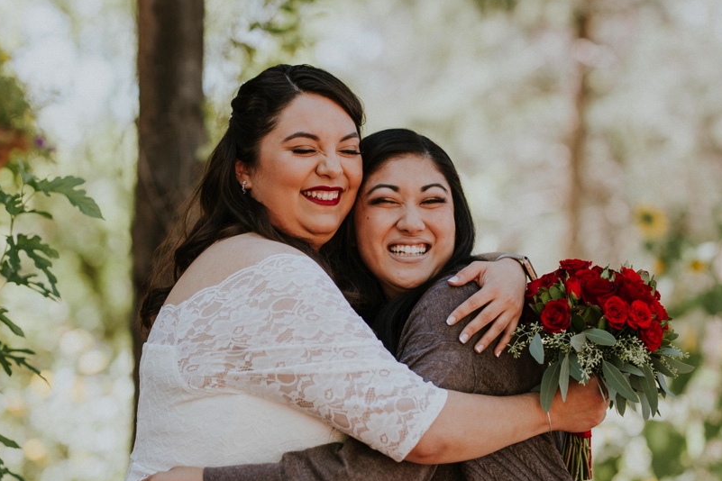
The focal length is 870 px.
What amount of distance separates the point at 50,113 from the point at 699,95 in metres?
11.0

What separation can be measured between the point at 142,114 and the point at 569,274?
1.63 m

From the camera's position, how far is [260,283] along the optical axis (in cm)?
204

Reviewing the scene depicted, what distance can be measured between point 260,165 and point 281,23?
1540 millimetres

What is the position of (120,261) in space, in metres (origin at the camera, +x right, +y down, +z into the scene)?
(-2.38, 0.21, 8.57)

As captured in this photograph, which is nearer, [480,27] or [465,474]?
[465,474]

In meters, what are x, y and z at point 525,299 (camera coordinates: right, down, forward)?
(0.44, 0.16, 2.31)

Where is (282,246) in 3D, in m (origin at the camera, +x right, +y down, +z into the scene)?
(-0.20, 0.01, 2.17)

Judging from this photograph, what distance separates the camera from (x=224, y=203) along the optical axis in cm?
243

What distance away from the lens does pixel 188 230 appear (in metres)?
2.54

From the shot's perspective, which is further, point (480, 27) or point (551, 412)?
point (480, 27)

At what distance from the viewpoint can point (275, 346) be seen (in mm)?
1979

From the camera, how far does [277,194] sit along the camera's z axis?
2393 millimetres

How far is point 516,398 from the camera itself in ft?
7.00

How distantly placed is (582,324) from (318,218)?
2.54 feet

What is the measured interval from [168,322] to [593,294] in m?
1.05

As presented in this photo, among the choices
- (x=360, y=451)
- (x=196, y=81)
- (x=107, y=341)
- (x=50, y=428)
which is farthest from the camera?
(x=107, y=341)

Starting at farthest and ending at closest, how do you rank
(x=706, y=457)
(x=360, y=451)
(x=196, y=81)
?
(x=706, y=457) → (x=196, y=81) → (x=360, y=451)

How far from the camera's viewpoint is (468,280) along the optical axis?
7.59 feet

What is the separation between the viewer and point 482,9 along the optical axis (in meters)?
11.4

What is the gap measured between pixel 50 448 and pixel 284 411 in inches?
194

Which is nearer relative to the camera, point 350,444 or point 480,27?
point 350,444

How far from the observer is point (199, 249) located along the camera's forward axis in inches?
93.7
